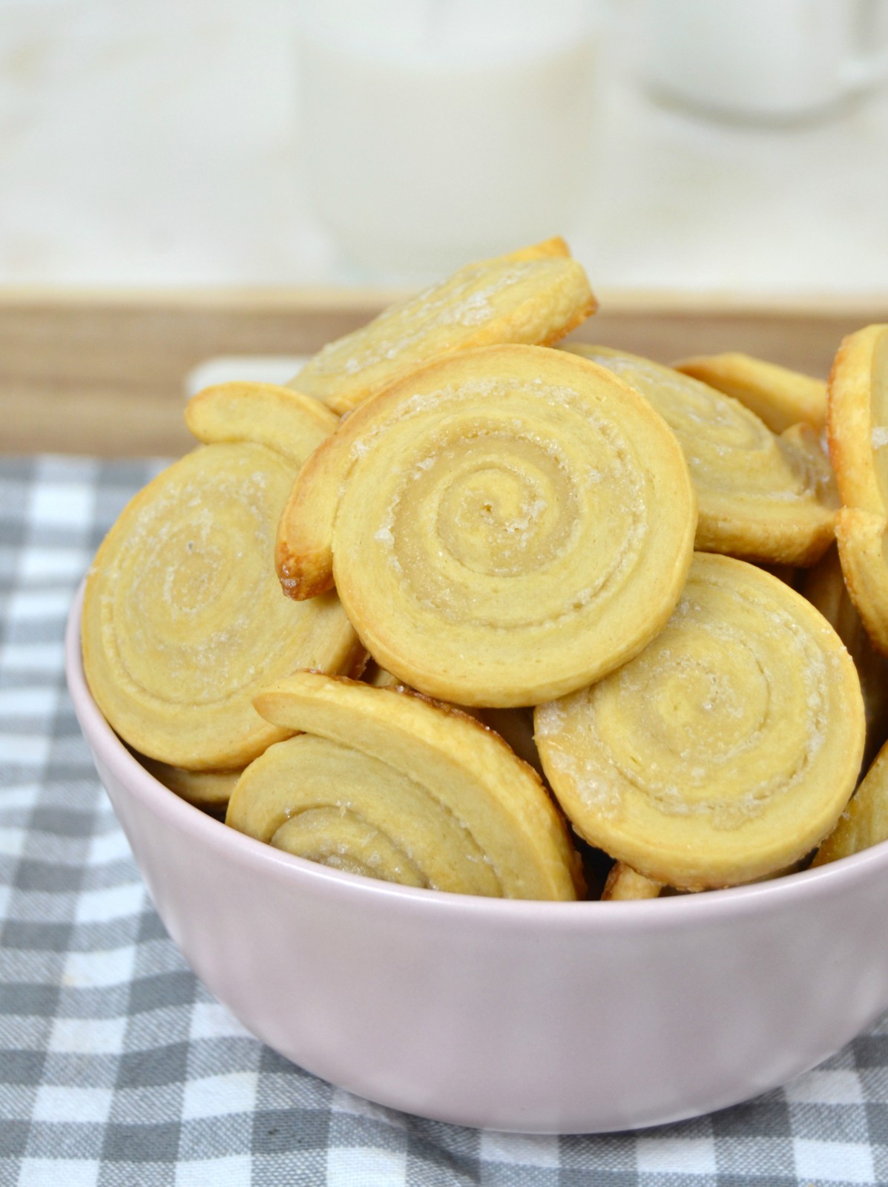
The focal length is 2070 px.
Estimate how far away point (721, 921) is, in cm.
32.5
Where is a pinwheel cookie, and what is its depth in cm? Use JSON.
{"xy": [495, 524], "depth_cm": 34.7}
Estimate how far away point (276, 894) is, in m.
0.34
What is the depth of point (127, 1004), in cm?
41.3
